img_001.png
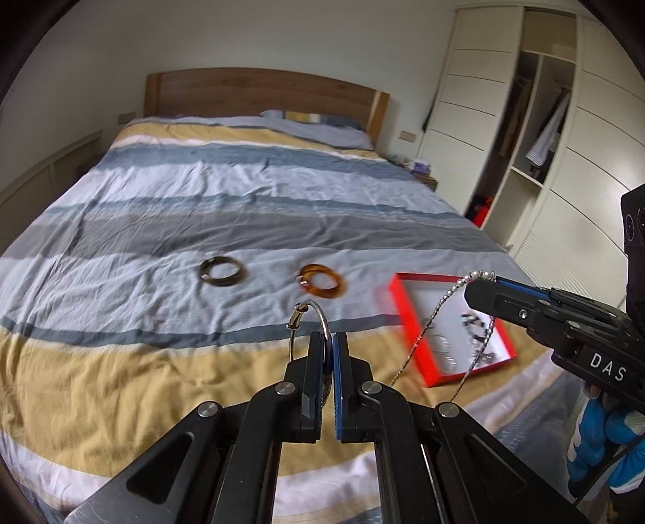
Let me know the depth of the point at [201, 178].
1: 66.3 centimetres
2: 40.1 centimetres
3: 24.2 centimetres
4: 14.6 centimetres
1
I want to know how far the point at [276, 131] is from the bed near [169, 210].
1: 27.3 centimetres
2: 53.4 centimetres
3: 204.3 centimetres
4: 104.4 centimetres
4
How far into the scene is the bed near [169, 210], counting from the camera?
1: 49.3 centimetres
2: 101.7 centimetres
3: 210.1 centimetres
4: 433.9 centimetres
1
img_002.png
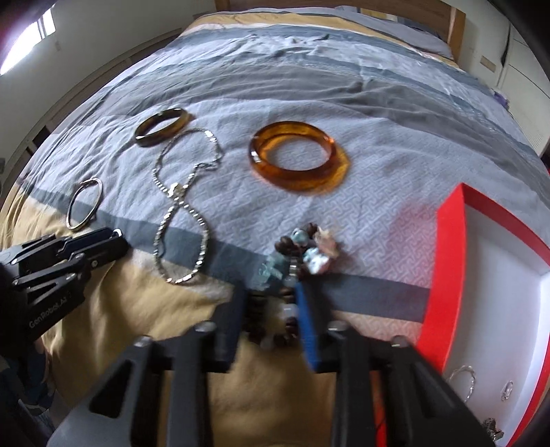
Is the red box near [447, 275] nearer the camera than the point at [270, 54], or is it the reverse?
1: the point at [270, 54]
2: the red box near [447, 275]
2
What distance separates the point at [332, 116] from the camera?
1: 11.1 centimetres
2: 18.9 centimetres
2
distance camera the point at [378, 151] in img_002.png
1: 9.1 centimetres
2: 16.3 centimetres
2
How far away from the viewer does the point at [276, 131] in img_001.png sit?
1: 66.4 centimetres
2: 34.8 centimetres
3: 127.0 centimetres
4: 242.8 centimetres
3
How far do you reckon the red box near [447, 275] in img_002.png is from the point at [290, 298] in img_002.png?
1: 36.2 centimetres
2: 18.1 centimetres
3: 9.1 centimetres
3
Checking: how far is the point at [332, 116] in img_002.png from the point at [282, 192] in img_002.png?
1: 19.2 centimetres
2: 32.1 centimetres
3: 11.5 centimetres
3
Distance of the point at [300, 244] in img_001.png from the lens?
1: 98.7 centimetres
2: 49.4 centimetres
2
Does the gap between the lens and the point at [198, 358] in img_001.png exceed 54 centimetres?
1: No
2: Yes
1
